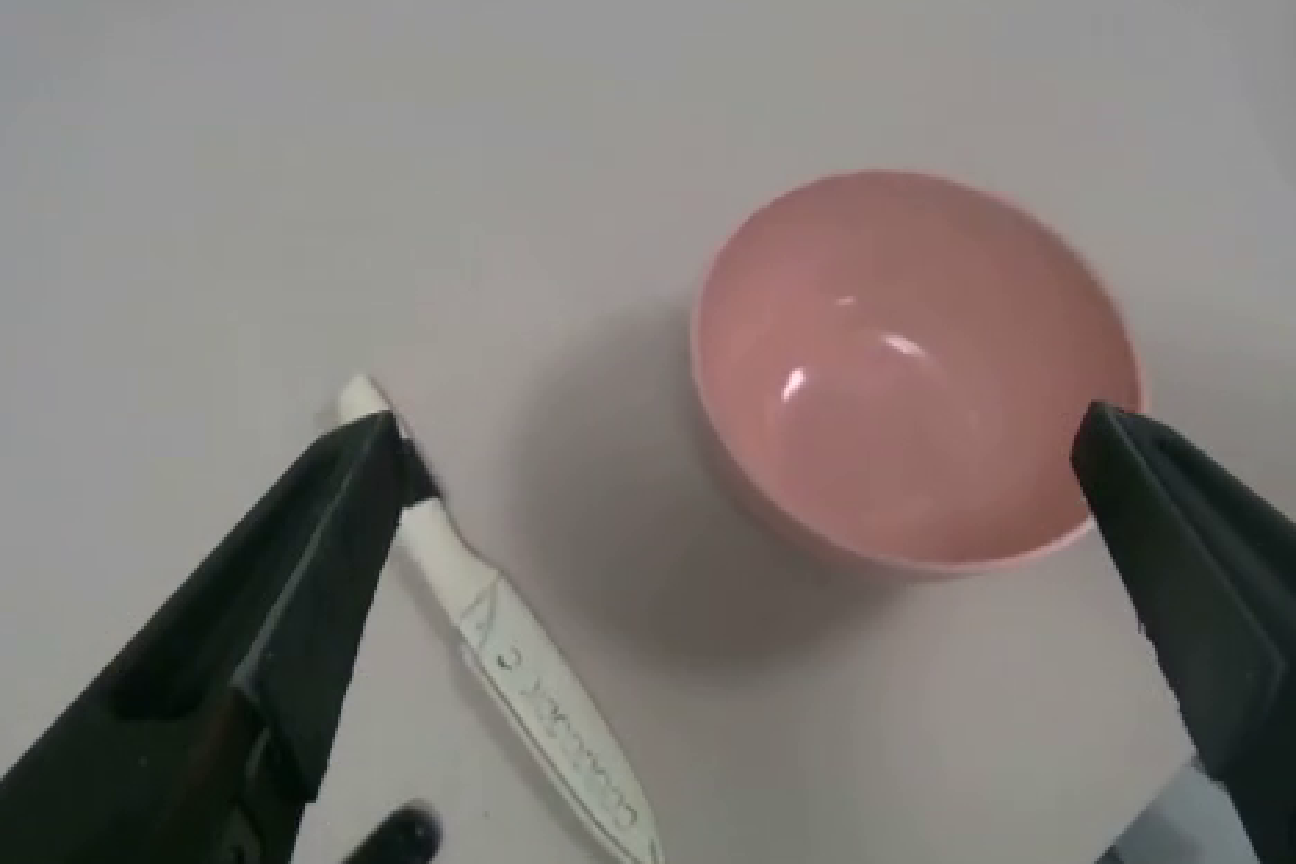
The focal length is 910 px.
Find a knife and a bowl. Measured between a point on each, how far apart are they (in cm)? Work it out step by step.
Knife: at (519, 666), depth ~ 30.1 cm
Bowl: at (912, 342), depth ~ 35.6 cm
Gap across the image ~ 18.5 cm
Depth gap = 35.6 - 30.1 = 5.5 cm
Straight-line distance = sqrt(gap across the image**2 + depth gap**2) = sqrt(18.5**2 + 5.5**2) = 19.3 cm
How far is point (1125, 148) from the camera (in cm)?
45.4
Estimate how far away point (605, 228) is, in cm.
39.7
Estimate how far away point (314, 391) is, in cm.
34.9
